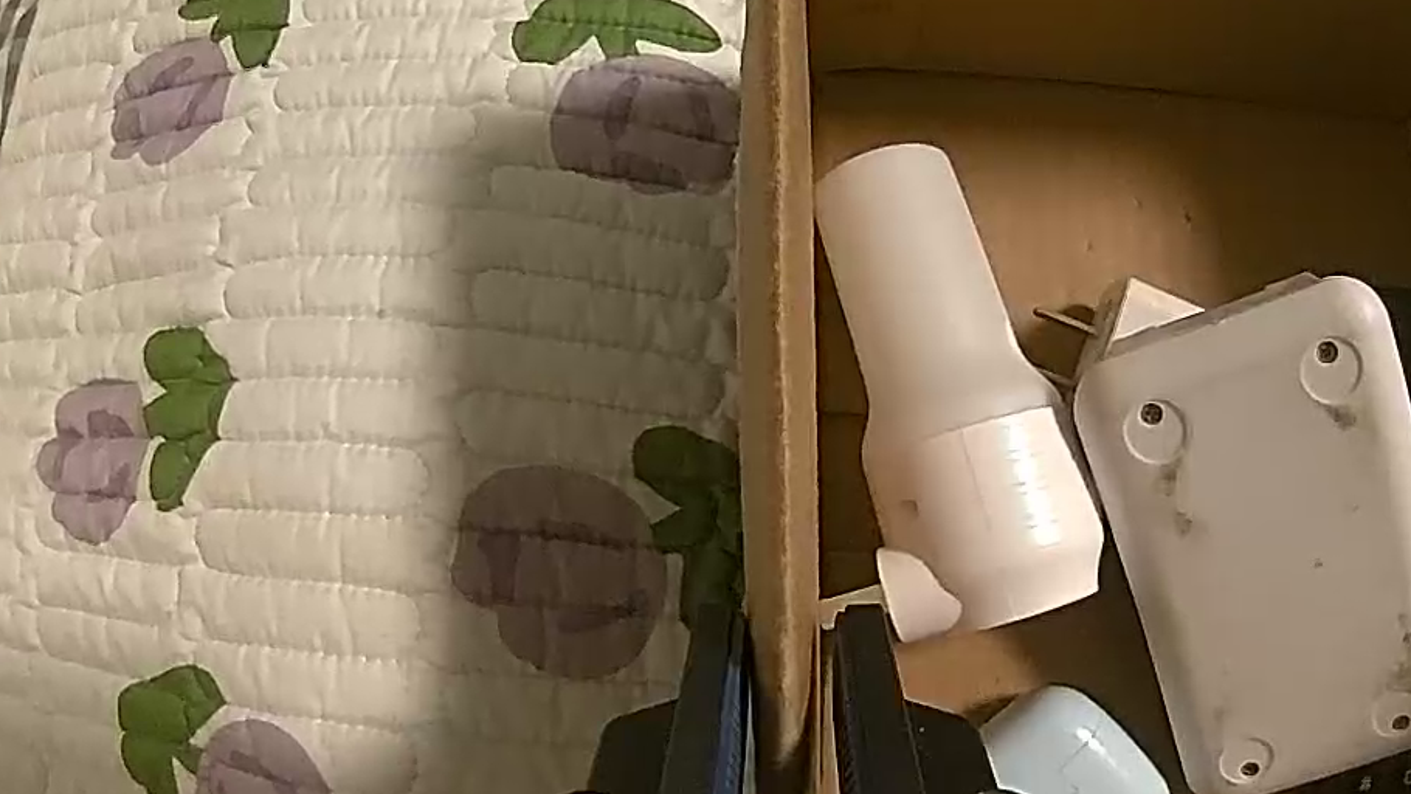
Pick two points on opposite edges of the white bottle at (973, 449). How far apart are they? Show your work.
True size ≈ 8.8 cm
Edges: (918, 144), (1005, 624)
Size in pixels = √((1005 - 918)² + (624 - 144)²) = 488 px
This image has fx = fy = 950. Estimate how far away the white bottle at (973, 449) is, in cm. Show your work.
Distance from the camera = focal length × true size / size in pixels = 950 × 8.8 / 488 = 17.1 cm
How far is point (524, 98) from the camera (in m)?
0.212
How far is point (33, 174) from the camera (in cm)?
20.0
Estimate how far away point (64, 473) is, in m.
0.184
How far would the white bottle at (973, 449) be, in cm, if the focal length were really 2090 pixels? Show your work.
Distance from the camera = focal length × true size / size in pixels = 2090 × 8.8 / 488 = 37.7 cm
